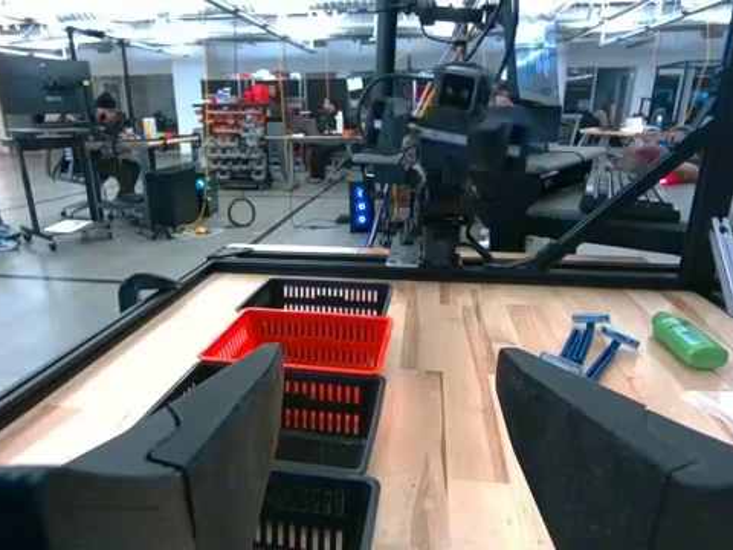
Work out whether pixel (562, 297) or pixel (225, 468) is the more distant one.
Pixel (562, 297)
the depth at pixel (377, 449), in mm? No need to be exact.
422mm
what is distance between pixel (229, 234) and pixel (272, 138)
[mm] No need to be exact.
1212mm
depth of pixel (272, 138)
[mm] No need to be exact.
4491mm
what depth is pixel (177, 291) at
[mm] No need to be exact.
763mm
What depth does the camera see pixel (229, 234) at, in mm? No need to be exact.
3745mm
Give me the range from the camera to pixel (100, 161). [mm] No need to be exact.
3860mm
